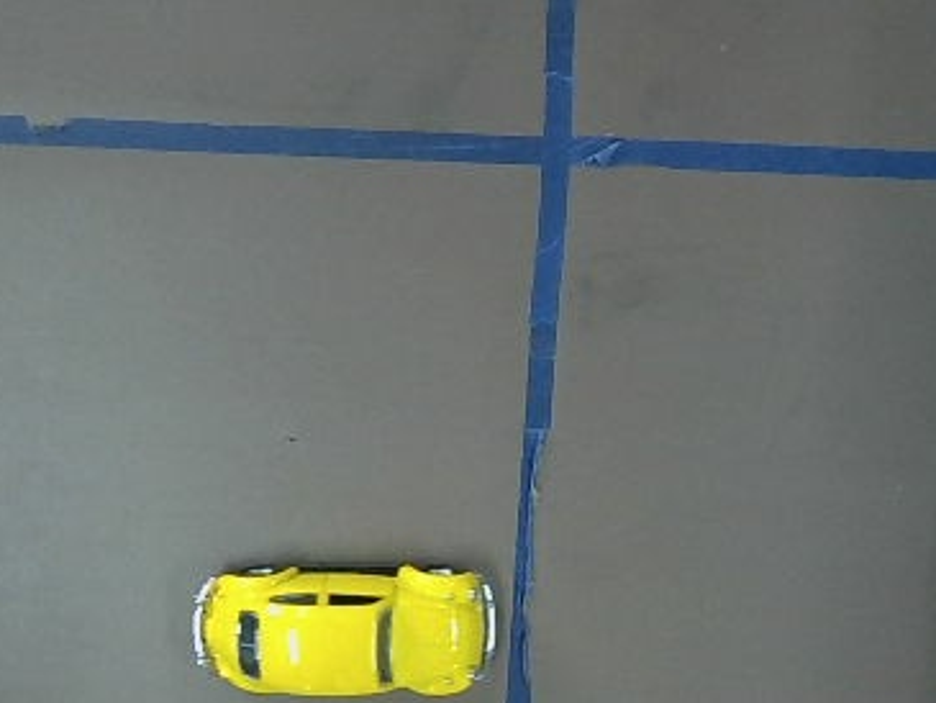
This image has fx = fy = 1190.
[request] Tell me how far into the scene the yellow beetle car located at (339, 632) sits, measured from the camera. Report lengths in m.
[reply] 0.429 metres
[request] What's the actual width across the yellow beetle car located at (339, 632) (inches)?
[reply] 1.8 inches
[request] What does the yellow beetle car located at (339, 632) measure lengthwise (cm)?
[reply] 11.5 centimetres
